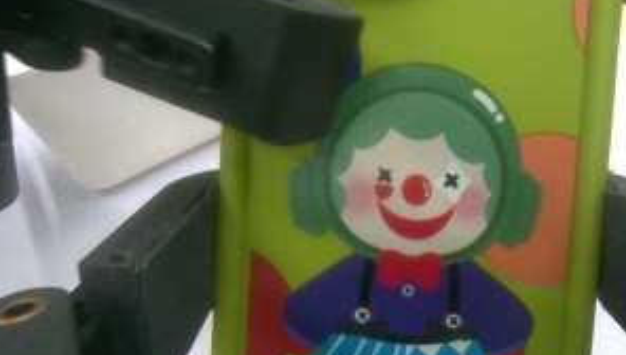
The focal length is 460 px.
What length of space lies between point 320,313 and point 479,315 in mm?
29

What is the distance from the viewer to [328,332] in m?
0.084

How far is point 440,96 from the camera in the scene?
0.078 metres

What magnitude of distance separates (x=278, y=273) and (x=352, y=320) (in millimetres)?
16

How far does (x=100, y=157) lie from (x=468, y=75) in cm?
26.7

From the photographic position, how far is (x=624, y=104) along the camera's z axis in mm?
284

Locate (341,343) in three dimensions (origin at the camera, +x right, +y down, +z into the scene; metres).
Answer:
(0.005, 0.030, 0.084)

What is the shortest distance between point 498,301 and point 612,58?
0.154 ft

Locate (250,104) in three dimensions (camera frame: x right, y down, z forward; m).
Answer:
(-0.010, -0.012, 0.075)

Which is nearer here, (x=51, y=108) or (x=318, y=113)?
(x=318, y=113)

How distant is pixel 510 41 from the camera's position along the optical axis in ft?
0.247

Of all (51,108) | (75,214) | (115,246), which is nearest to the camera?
(115,246)

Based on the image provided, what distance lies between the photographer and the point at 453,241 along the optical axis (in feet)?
0.262

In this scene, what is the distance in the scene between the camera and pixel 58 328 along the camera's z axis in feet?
0.168

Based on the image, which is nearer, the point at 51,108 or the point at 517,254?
the point at 517,254

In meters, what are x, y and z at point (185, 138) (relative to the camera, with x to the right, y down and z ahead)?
(-0.084, -0.026, 0.317)

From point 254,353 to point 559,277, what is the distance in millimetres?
57

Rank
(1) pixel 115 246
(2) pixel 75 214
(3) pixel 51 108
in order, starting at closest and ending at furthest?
(1) pixel 115 246, (3) pixel 51 108, (2) pixel 75 214

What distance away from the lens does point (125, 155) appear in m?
0.302

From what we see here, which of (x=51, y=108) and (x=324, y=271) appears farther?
(x=51, y=108)

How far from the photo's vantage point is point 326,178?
3.23 inches

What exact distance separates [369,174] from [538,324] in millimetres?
41

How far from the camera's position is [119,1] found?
0.074 metres
